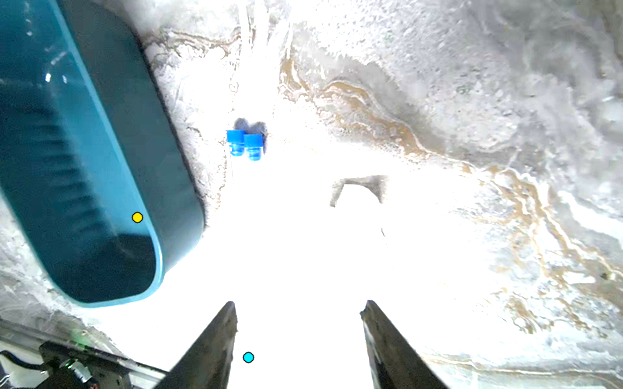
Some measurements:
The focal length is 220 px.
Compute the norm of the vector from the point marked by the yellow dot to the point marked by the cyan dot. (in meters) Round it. Roughly 0.20 m
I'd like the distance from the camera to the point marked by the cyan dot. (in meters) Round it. Roughly 0.25 m
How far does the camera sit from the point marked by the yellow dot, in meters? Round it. Roughly 0.25 m
